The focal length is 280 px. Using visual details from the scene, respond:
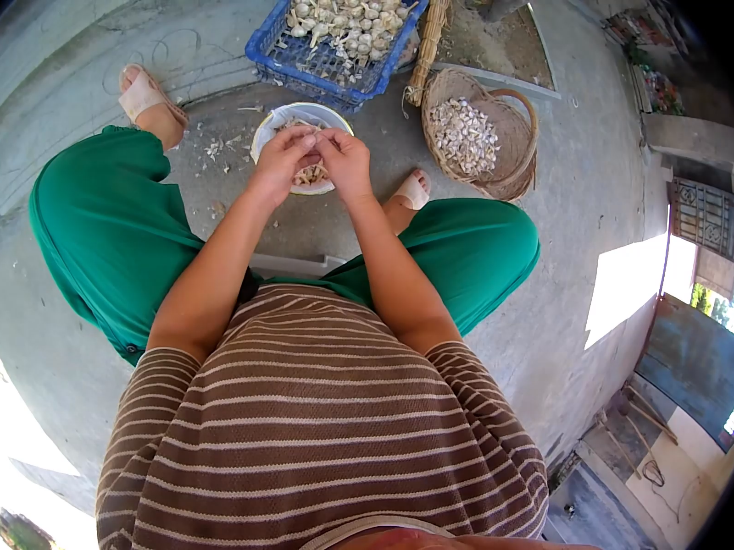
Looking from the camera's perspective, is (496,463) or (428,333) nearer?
(496,463)

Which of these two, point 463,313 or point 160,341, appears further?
point 463,313

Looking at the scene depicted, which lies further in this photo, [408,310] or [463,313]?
[463,313]

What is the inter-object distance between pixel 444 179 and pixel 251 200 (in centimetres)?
70.8

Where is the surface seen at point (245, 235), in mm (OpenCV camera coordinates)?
(-150, -50, 328)

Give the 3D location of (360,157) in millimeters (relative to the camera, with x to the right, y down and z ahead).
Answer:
(-7, -163, 370)

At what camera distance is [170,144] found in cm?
44.2

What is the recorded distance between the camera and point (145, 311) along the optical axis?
250mm

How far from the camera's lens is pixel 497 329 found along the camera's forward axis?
1.14 m

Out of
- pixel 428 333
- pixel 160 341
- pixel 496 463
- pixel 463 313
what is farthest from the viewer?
pixel 463 313

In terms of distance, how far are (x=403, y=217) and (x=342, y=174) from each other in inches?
13.97

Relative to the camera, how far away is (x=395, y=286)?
379mm

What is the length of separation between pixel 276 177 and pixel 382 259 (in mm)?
178

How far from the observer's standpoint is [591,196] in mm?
1197

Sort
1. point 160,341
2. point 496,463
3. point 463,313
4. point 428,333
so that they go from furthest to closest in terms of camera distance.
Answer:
point 463,313, point 428,333, point 160,341, point 496,463

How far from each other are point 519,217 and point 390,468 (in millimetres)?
381

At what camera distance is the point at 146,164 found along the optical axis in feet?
0.93

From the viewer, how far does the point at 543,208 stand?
1058mm

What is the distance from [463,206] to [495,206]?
6.4 centimetres

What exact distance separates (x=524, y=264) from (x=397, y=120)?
583mm

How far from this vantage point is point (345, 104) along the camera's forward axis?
1.789 ft

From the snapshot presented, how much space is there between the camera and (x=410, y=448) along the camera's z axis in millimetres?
187

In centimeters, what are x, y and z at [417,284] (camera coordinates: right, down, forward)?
(7.0, 1.3, 38.5)
